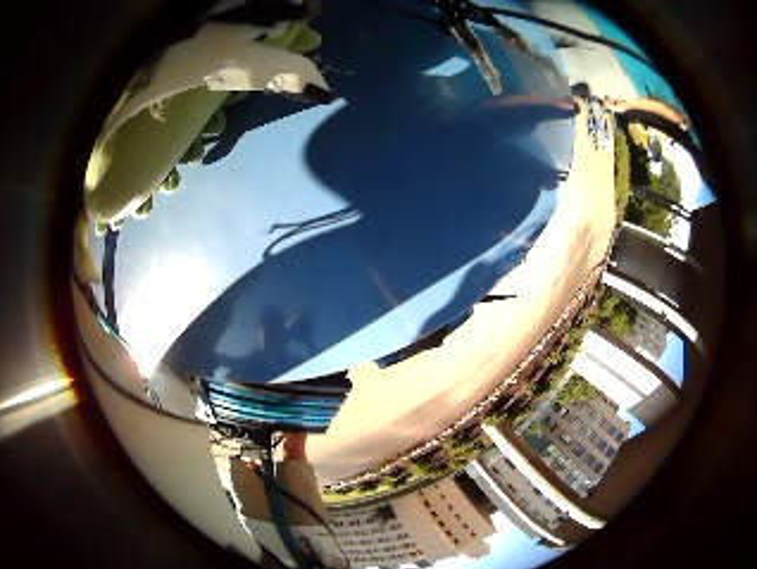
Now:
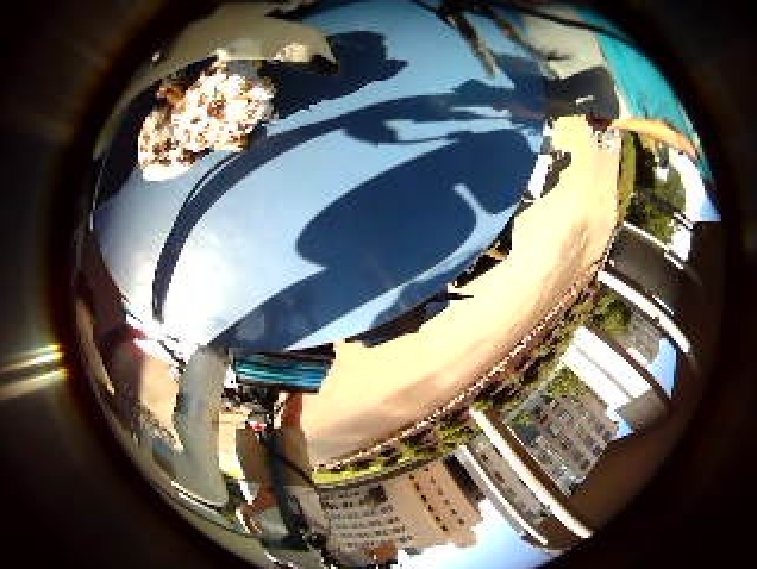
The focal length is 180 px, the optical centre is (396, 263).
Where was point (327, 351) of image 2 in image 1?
[337, 381]
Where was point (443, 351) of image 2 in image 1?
[456, 366]
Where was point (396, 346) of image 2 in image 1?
[410, 365]
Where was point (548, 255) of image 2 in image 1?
[556, 260]
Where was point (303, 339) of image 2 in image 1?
[303, 364]
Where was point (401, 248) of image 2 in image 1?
[471, 203]
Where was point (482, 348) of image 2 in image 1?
[494, 361]
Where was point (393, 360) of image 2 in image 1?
[404, 380]
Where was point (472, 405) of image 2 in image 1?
[484, 420]
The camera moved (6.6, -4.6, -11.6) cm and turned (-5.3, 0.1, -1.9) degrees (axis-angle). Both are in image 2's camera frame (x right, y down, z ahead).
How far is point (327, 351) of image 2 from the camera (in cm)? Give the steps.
Same point in image 1: (337, 381)
Lens distortion: too large to triangulate
Estimated depth ~ 36.8 cm
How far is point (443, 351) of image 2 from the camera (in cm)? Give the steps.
Same point in image 1: (456, 366)
Lens distortion: too large to triangulate
Estimated depth ~ 207.0 cm
